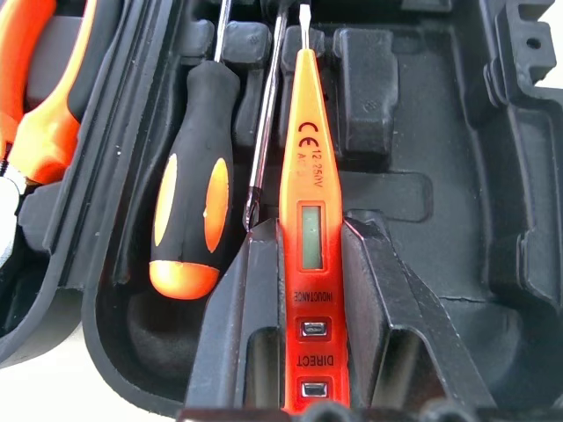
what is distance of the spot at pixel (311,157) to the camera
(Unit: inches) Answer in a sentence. The estimated depth of the spot at pixel (311,157) from the camera is 3.9 inches.
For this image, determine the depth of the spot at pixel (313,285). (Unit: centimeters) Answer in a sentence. The distance from the camera to the spot at pixel (313,285) is 8.9 centimeters.
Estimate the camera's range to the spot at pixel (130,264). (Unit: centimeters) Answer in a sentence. The estimated depth of the spot at pixel (130,264) from the camera is 10.9 centimeters.
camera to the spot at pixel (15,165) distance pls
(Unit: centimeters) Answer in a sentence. In camera coordinates, the spot at pixel (15,165) has a depth of 11.6 centimeters.
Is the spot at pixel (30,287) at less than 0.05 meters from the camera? No
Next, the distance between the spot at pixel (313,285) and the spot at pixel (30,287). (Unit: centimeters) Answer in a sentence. As the crow flies, the spot at pixel (313,285) to the spot at pixel (30,287) is 9.3 centimeters.
